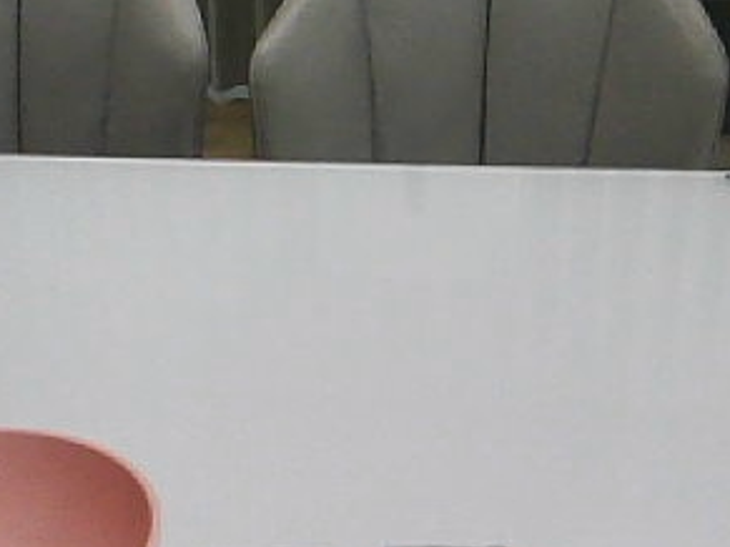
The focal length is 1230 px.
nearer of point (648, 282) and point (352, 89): point (648, 282)
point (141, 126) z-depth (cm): 134.0
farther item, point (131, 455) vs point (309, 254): point (309, 254)
